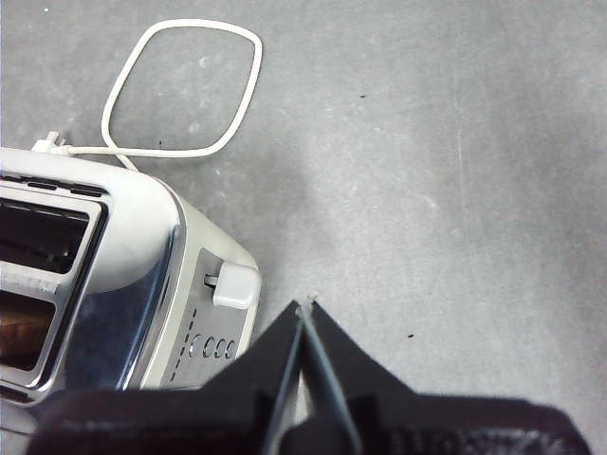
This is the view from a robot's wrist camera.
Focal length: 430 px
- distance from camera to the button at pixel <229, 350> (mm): 328
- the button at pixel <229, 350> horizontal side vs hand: left
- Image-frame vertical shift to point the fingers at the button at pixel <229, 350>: down
